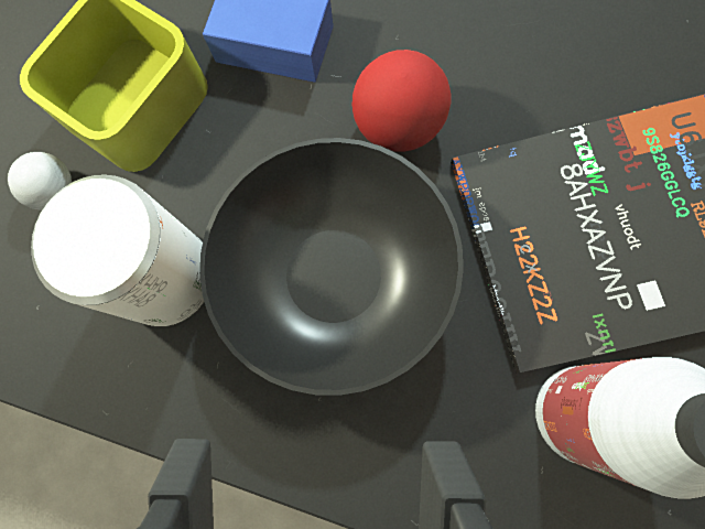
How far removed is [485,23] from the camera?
424 mm

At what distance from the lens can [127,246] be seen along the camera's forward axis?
279 mm

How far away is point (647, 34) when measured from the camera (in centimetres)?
41.6

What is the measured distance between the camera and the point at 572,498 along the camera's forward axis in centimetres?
34.8

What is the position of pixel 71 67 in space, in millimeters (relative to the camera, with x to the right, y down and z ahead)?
(-217, -152, 399)

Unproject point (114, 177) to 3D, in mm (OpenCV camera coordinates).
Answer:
(-133, -48, 290)

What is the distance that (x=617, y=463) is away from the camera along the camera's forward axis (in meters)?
0.256

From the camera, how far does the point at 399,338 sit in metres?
0.350

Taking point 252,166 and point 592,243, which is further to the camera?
point 592,243

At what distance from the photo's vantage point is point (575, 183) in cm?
38.2

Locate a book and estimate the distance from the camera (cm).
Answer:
[628,226], 37.5 cm

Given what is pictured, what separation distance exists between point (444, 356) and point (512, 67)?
0.221 m

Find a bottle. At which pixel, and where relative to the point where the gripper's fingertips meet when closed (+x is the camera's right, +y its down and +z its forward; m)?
[655, 425], offset (0.135, 0.018, 0.117)

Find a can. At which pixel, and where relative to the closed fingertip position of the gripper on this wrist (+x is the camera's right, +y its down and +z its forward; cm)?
[118,252], offset (-11.6, -5.6, 15.7)

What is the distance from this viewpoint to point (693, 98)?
39.3 cm

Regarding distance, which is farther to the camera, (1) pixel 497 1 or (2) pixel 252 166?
(1) pixel 497 1

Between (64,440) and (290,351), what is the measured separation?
3.430 feet

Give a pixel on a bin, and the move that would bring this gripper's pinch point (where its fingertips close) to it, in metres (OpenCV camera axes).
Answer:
[112,75], offset (-0.186, -0.203, 0.303)

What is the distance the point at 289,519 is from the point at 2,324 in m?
0.869

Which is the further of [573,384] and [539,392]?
[539,392]

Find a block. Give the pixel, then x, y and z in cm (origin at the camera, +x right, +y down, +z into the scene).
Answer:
(271,35), at (-5.9, -16.6, 38.8)

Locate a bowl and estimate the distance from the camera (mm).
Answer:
[331,266], 382 mm

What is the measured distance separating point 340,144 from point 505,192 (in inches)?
4.71
